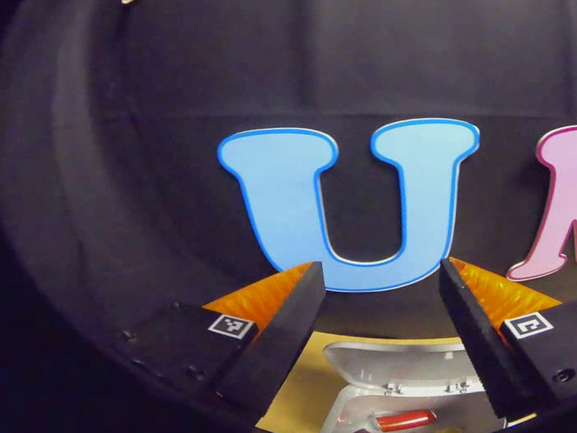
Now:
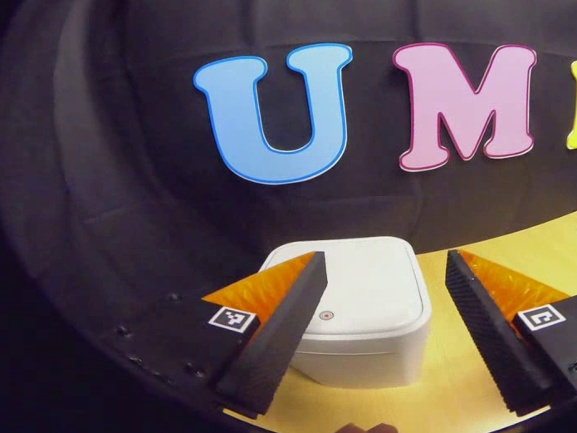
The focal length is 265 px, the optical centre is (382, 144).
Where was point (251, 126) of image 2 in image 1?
[312, 234]
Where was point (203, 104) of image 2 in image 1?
[236, 190]
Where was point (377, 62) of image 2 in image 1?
[506, 146]
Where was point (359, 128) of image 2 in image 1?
[462, 240]
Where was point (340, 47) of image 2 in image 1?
[462, 127]
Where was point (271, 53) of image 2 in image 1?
[345, 127]
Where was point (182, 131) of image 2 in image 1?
[209, 218]
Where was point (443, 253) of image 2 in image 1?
hidden
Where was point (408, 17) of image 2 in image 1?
[560, 80]
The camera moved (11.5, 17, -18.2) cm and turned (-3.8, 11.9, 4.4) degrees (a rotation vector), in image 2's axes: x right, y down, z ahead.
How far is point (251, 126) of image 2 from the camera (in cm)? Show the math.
In image 1: (312, 234)
Lens distortion: too large to triangulate
Depth by eye: about 51.1 cm
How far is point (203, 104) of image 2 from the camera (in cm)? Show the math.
In image 1: (236, 190)
Lens distortion: too large to triangulate
Depth by eye: about 47.4 cm
